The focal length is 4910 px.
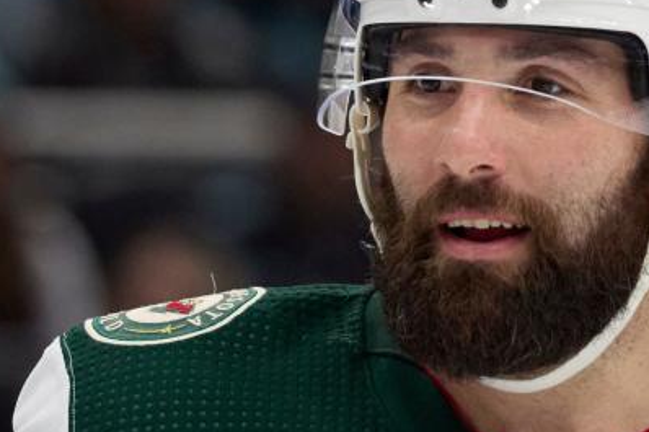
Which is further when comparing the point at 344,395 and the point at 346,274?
the point at 346,274

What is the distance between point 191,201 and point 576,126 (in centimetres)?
470

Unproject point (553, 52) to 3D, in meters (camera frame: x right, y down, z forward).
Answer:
(0.19, -0.13, 4.05)

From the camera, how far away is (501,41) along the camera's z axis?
13.2ft

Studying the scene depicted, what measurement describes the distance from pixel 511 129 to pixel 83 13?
5.12 meters

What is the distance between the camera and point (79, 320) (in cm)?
849

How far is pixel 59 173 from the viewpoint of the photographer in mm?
8696

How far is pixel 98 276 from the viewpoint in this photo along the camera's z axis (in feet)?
28.2

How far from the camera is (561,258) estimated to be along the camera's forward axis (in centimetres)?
401

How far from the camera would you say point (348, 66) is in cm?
431

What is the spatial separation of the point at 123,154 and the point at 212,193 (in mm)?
193

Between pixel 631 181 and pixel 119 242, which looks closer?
pixel 631 181

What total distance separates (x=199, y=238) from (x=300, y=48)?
719mm

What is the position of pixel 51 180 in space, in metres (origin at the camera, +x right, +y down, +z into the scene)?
(-0.48, -0.06, 8.68)

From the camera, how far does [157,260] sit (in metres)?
8.57

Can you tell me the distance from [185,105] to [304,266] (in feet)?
2.09

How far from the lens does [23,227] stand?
28.1ft

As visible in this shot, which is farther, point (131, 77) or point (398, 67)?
point (131, 77)

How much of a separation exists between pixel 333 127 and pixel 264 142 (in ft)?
14.7

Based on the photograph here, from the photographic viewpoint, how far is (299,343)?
170 inches

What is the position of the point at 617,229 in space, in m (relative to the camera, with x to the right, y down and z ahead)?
(0.24, 0.01, 4.10)
